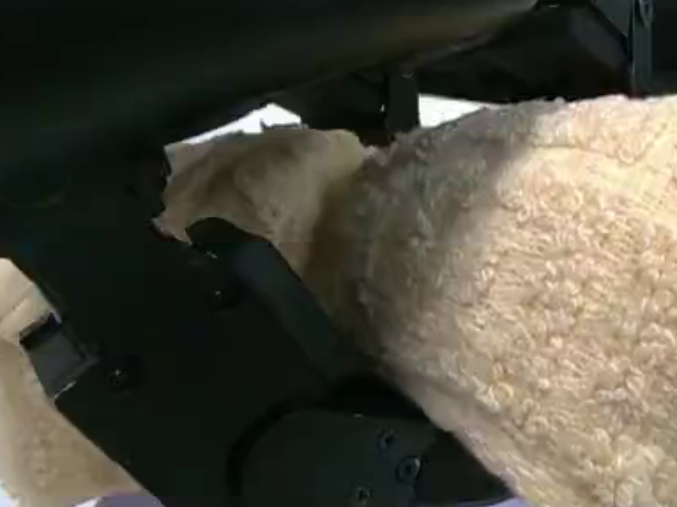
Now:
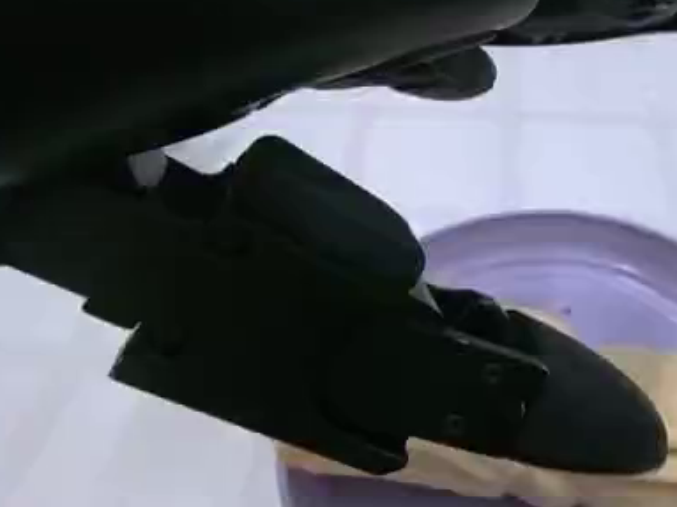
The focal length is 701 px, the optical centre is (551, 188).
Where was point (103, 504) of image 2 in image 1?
out of view
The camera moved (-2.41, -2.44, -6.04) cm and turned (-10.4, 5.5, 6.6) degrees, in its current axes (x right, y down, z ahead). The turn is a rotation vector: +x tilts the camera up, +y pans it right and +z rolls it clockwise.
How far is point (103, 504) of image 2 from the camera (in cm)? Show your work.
Match in image 1: out of view, so can't triangulate
Estimated depth ≈ 23.7 cm
